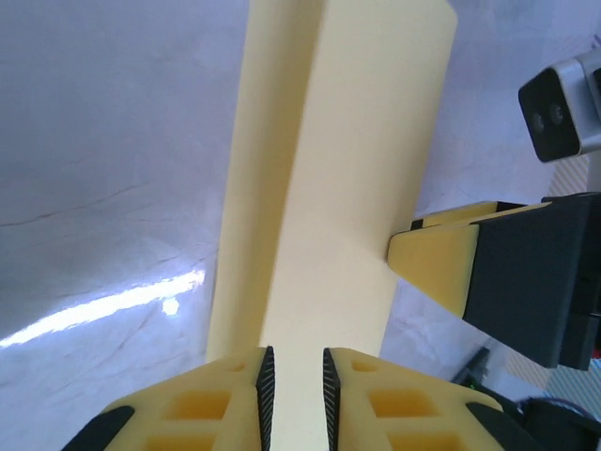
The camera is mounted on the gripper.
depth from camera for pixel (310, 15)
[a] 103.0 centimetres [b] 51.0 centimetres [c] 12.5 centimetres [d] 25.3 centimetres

c

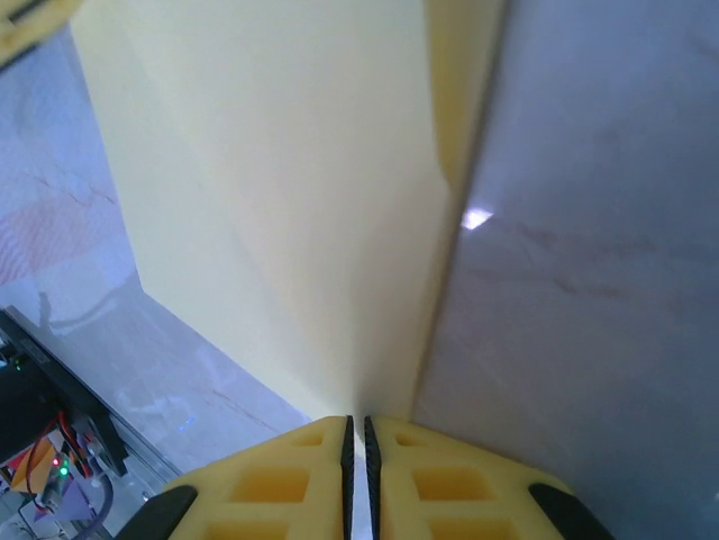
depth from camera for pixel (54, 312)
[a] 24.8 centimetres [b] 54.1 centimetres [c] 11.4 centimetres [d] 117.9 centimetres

a

